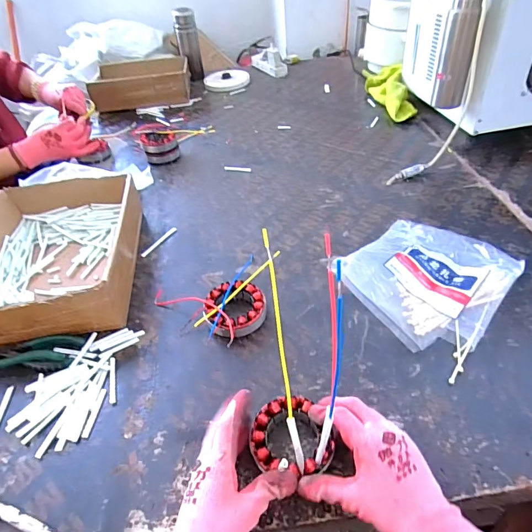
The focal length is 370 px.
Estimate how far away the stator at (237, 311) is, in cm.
53.0
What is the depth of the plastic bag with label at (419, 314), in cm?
54.6
